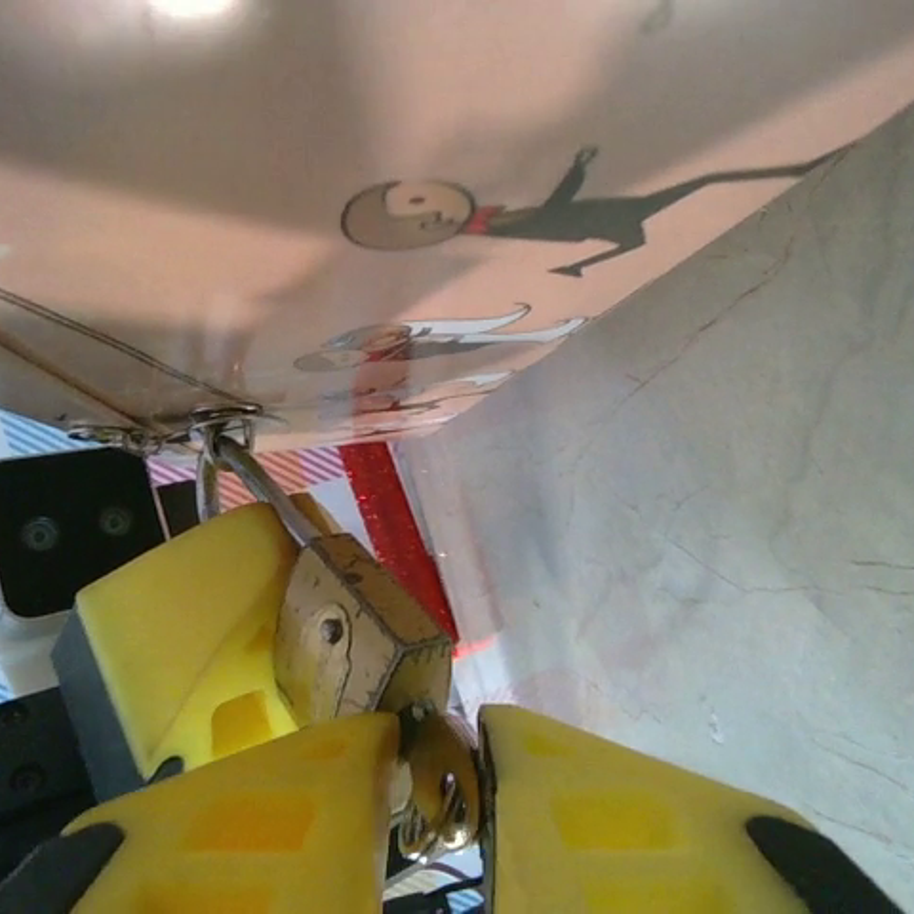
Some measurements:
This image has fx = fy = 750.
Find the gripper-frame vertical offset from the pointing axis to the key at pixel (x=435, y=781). 0.3 cm down
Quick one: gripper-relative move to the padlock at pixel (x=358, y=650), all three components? 0.9 cm to the left; 0.5 cm up; 1.1 cm forward
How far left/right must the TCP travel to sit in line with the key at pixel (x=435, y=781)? 0.1 cm to the right
